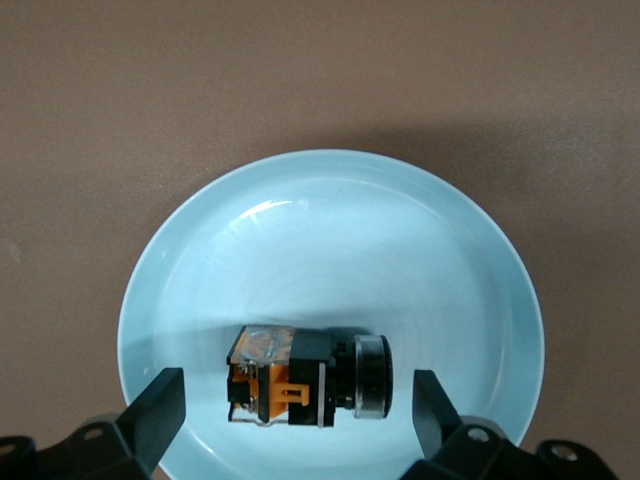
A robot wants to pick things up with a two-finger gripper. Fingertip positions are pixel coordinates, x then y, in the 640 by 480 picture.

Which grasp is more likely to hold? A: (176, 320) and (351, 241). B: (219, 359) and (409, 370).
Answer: B

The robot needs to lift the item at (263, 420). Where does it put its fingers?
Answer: [[308, 435], [311, 297]]

